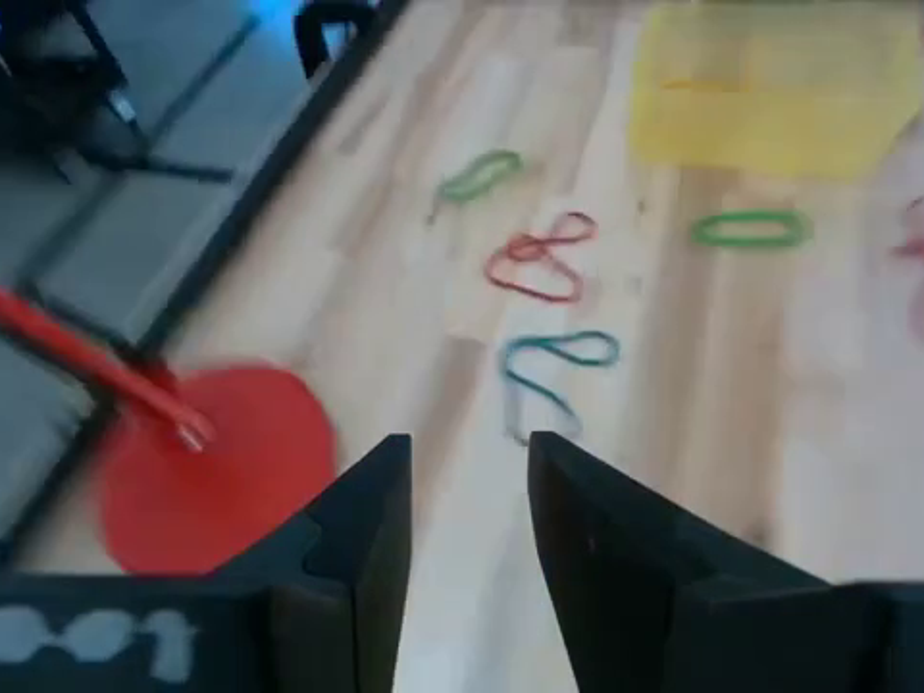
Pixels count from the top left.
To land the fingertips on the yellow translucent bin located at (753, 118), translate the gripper 22.4 cm to the right, 6.2 cm up and 37.0 cm forward.
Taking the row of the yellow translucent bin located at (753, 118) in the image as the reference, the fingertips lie below it.
